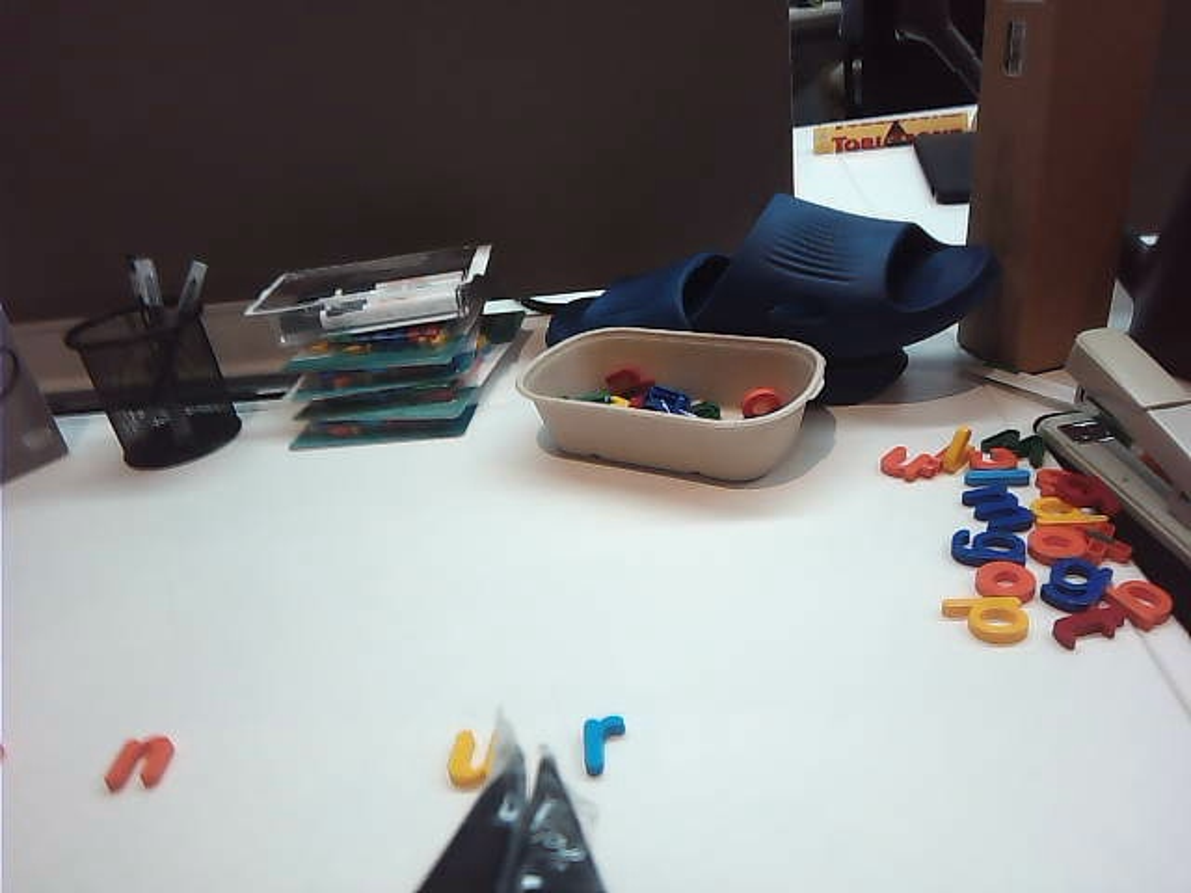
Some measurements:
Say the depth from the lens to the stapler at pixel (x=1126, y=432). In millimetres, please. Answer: 425mm.
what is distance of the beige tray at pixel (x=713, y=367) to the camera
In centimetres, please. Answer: 56.4cm.
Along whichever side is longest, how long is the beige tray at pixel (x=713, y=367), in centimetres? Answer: 17.5cm.
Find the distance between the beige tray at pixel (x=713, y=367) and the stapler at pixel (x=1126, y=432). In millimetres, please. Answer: 239mm.
